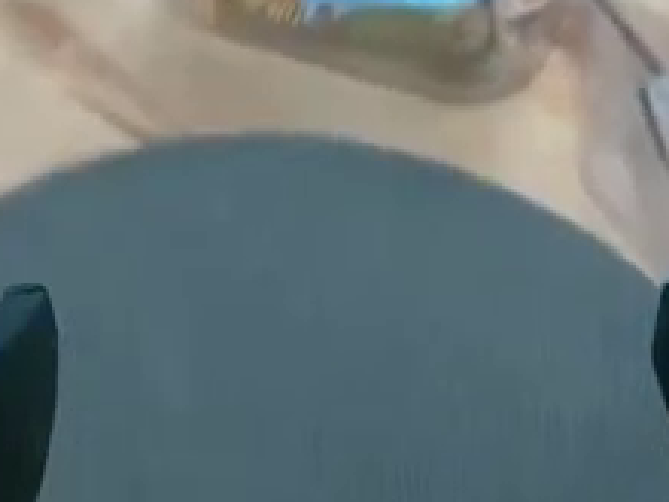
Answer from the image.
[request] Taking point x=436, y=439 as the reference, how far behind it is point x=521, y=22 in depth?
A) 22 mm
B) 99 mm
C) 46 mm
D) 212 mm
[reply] C
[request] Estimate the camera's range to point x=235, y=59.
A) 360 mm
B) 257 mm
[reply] A
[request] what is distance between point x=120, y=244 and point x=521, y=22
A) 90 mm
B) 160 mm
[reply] B
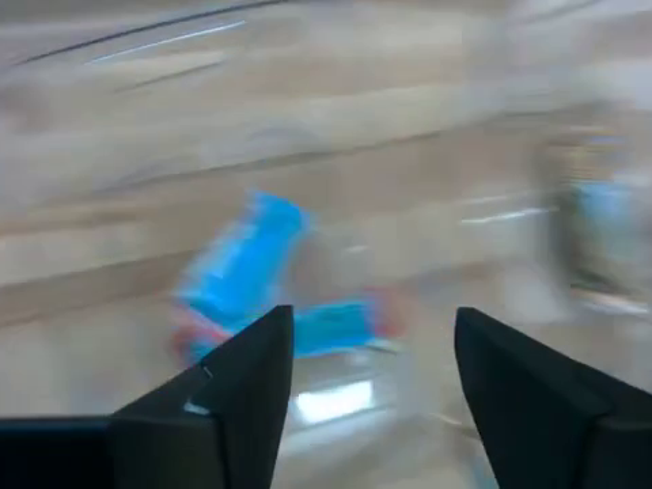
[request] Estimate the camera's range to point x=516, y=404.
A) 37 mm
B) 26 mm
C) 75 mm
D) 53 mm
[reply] C
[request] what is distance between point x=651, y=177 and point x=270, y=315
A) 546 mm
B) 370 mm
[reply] B
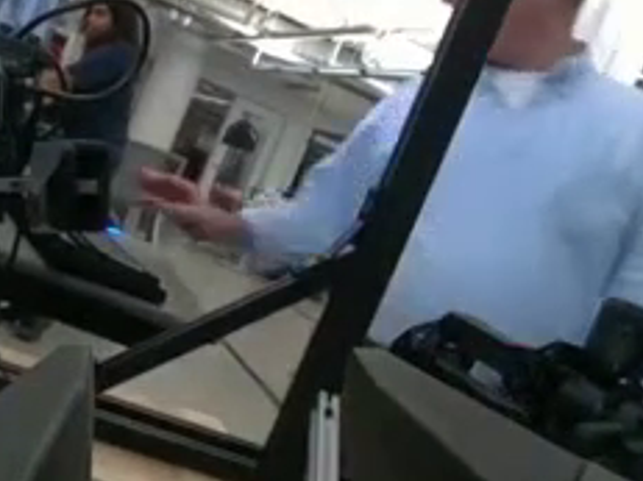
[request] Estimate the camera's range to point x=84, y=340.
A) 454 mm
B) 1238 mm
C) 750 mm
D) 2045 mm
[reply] C
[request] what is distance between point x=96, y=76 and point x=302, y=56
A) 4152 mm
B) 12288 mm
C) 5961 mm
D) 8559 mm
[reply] A
